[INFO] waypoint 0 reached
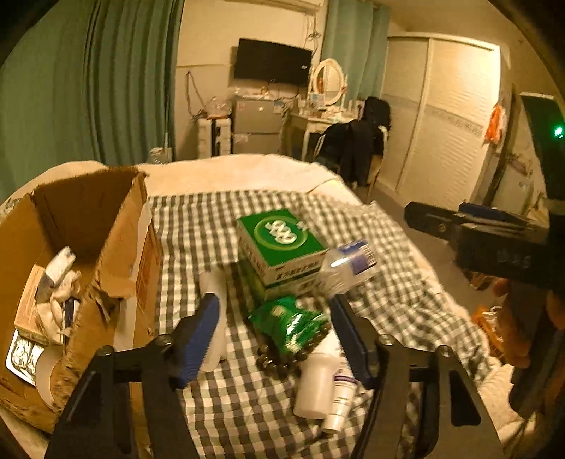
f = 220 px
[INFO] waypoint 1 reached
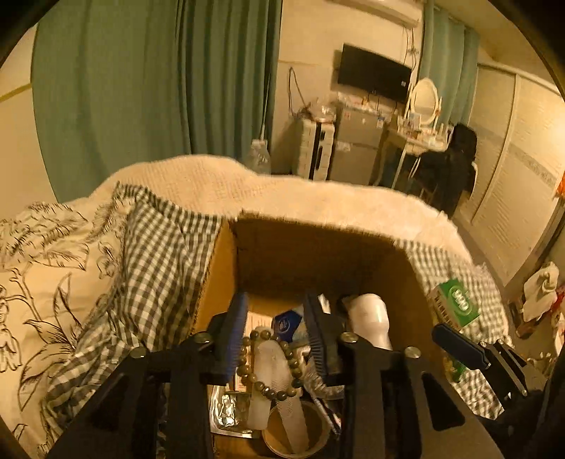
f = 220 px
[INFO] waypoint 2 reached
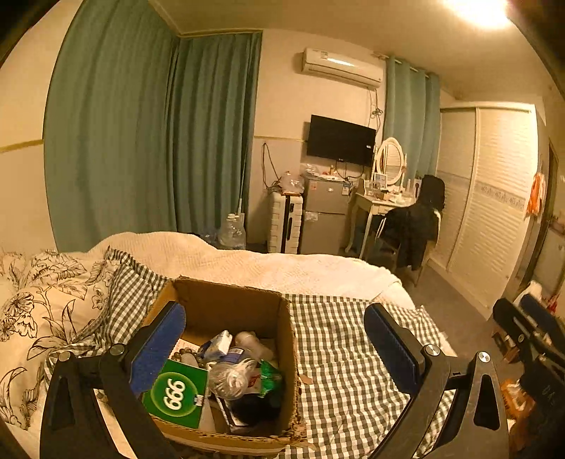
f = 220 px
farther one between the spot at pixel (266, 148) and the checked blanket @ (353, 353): the spot at pixel (266, 148)
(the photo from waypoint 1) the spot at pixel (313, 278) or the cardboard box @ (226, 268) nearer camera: the cardboard box @ (226, 268)
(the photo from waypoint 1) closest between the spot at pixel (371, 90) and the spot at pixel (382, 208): the spot at pixel (382, 208)
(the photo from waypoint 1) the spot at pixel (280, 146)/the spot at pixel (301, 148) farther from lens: the spot at pixel (280, 146)
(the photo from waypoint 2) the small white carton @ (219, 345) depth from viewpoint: 12.5 in
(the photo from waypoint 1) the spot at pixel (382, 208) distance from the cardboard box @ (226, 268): 18.9 in
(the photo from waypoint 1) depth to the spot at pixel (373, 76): 55.2 in
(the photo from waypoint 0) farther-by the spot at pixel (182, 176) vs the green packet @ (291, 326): 11.3 in
